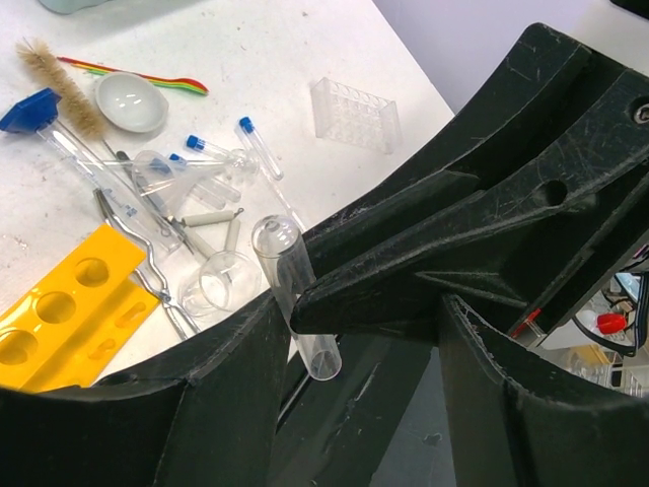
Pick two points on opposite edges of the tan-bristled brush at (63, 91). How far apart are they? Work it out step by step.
Physical size: about 11.3 cm
Opposite edges: (25, 42), (101, 141)
Apparent size = sqrt((101 - 25)^2 + (141 - 42)^2) = 125 px
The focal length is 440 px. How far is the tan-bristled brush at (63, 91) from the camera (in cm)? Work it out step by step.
Distance from the camera = focal length * physical size / apparent size = 440 * 11.3 / 125 = 39.8 cm
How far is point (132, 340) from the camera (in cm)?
39.5
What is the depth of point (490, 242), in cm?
13.4
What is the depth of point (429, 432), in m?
0.584
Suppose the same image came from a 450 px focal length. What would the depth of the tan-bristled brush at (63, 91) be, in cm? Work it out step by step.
Distance from the camera = focal length * physical size / apparent size = 450 * 11.3 / 125 = 40.7 cm
